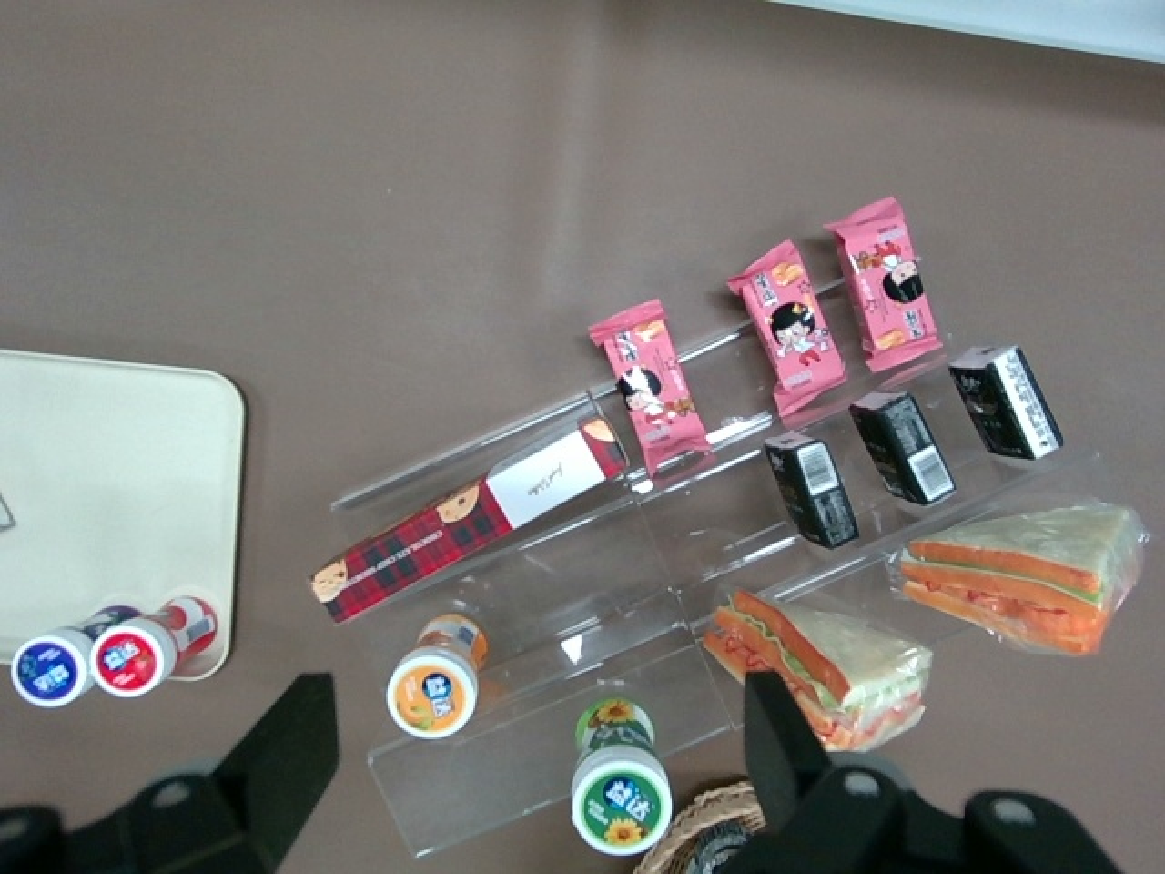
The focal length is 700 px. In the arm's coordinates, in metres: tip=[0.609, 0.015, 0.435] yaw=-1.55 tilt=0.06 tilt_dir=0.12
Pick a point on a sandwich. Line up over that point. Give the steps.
Sandwich: pixel (856, 678)
Where the gripper would land: (582, 484)
Gap right in the image ~ 0.142 m
Gap up in the image ~ -0.087 m
Image right, in the arm's axes = (cos(yaw), sin(yaw)) = (cos(-1.55), sin(-1.55)) = (0.021, -1.000)
Image up, in the arm's axes = (-sin(yaw), cos(yaw)) = (1.000, 0.021)
Move = gap right * image right + gap up * image up = 0.142 * (0.021, -1.000) + (-0.087) * (1.000, 0.021) = (-0.084, -0.144) m
Goal = tip + move = (0.609, 0.015) + (-0.084, -0.144) = (0.525, -0.129) m
Distance to move = sqrt((-0.084)**2 + (-0.144)**2) = 0.167 m
Lined up before moving (within 0.02 m)? 0.167 >= 0.02, so no
